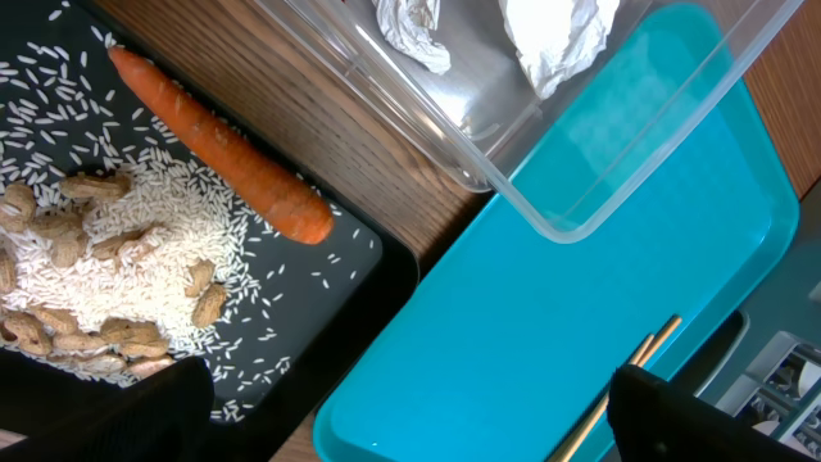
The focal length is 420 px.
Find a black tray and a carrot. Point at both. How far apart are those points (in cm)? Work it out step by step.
Black tray: pixel (246, 440), depth ≈ 27.0 cm
Carrot: pixel (275, 193), depth ≈ 21.2 cm
Gap in the image plane ≈ 16.1 cm
Depth gap = 27.0 − 21.2 = 5.8 cm
Total distance = √(gap in the image plane² + depth gap²) = √(16.1² + 5.8²) = 17.1 cm
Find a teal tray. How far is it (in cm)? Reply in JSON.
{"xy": [475, 384], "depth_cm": 34.1}
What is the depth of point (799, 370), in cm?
35.9
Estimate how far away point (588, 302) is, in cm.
35.2
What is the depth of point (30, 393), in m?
0.22
